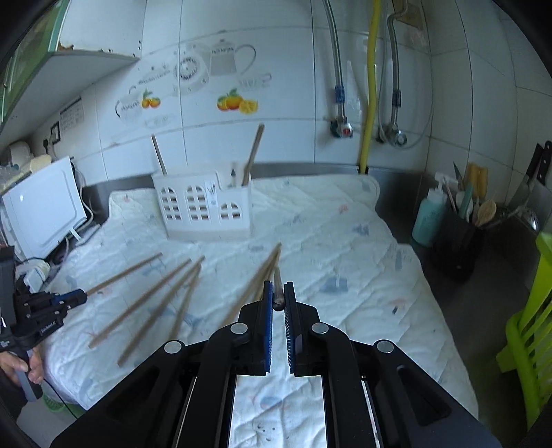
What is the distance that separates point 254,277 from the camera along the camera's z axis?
1.060 feet

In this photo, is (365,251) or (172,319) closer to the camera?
(172,319)

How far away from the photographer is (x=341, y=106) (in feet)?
1.27

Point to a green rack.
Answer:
[531, 327]

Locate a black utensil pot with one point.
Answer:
(459, 241)

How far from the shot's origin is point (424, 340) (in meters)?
0.20

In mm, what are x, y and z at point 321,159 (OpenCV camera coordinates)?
(113, -184, 493)

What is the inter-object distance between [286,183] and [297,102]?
19.8 cm

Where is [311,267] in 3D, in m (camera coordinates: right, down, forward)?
(0.058, 0.054, 0.339)

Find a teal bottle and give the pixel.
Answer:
(430,214)

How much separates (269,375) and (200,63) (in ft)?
2.02

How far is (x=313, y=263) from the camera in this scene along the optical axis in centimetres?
34.8

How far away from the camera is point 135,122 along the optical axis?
17.32 inches

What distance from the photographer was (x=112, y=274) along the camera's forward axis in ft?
1.04

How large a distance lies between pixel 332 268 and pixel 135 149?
1.977ft

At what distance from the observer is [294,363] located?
0.06 m

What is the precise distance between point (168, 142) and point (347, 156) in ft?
1.53

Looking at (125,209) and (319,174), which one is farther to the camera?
(125,209)

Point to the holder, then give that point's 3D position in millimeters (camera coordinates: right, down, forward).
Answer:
[206, 206], at (-127, -52, 377)

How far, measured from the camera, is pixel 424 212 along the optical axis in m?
0.37

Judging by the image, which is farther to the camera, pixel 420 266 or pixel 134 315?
pixel 420 266
